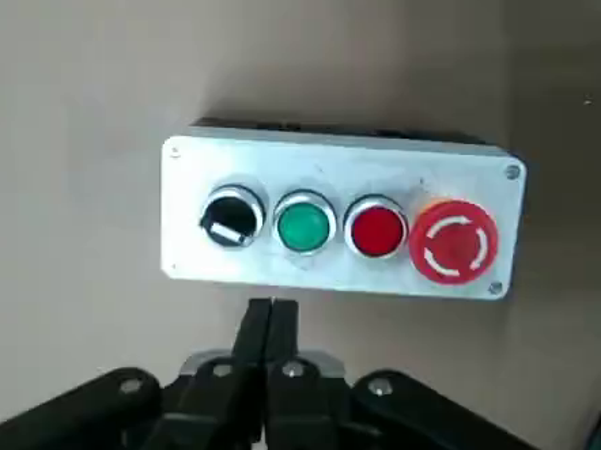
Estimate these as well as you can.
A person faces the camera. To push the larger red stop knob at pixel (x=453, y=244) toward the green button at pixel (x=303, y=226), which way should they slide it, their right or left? right
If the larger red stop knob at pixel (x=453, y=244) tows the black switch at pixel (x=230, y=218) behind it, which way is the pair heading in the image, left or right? right
